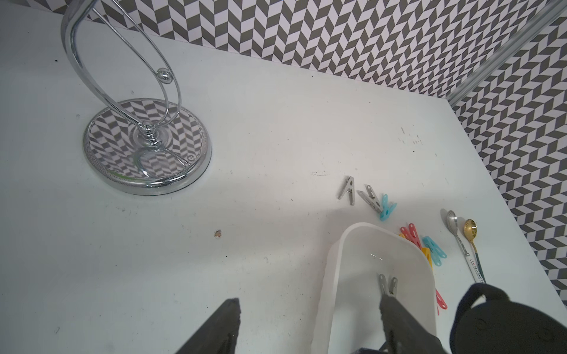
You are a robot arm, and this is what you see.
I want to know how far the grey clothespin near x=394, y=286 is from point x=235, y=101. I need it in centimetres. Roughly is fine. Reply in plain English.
approx 44 cm
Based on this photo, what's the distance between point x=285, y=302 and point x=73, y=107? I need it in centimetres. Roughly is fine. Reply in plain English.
Best guess: 41 cm.
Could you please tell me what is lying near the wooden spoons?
The spoons look metallic rather than wooden, one silver and one gold, and colourful clothespins lie near them.
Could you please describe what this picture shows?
A robot's gripper is over a white surface with a white tray, colourful clothespins, two spoons and a shiny chrome stand, with a black-and-white geometric pattern behind.
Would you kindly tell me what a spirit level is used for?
A spirit level is used to check whether a surface is perfectly horizontal or vertical.
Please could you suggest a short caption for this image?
Clothespins, spoons and a tray on a white table
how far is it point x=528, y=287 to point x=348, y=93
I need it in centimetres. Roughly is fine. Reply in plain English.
Around 64 cm.
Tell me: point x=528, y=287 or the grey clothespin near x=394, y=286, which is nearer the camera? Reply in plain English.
Closer: the grey clothespin near x=394, y=286
